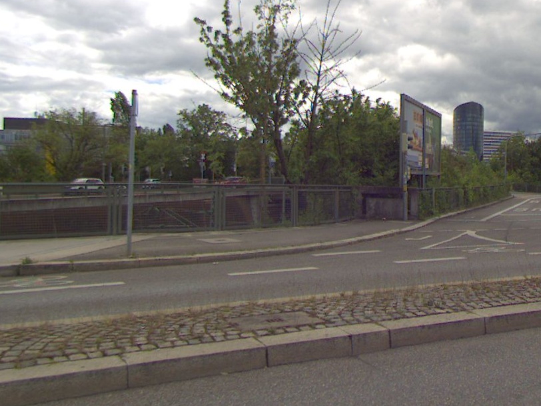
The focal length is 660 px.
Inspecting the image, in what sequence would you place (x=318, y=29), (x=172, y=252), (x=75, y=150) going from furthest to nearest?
1. (x=75, y=150)
2. (x=318, y=29)
3. (x=172, y=252)

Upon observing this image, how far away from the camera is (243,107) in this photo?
64.1 ft

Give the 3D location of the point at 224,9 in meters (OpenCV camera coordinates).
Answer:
(-1.21, -4.99, 17.74)

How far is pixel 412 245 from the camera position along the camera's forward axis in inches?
523

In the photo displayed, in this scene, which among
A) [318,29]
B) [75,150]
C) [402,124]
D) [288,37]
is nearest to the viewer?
[288,37]

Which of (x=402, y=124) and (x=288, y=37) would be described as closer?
(x=288, y=37)

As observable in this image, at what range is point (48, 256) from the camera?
1135 centimetres

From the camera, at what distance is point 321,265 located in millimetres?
10540

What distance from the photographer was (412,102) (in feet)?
83.4

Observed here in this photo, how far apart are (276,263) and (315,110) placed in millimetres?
10907

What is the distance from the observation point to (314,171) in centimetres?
2177

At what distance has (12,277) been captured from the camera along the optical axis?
10.3 meters

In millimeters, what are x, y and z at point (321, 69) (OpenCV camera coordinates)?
(1822, -4538, 22909)

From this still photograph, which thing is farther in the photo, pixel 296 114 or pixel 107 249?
pixel 296 114

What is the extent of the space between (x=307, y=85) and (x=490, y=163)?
4676 cm

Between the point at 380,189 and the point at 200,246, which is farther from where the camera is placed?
the point at 380,189

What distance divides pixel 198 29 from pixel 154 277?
10.4 metres

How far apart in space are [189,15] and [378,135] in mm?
8867

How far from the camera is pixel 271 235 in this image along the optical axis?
14.6 metres

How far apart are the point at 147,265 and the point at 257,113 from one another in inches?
364

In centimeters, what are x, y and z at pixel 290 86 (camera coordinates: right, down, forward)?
(58, -304, 1781)

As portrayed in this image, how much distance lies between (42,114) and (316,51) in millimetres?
63790

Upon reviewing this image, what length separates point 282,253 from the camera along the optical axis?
40.8ft
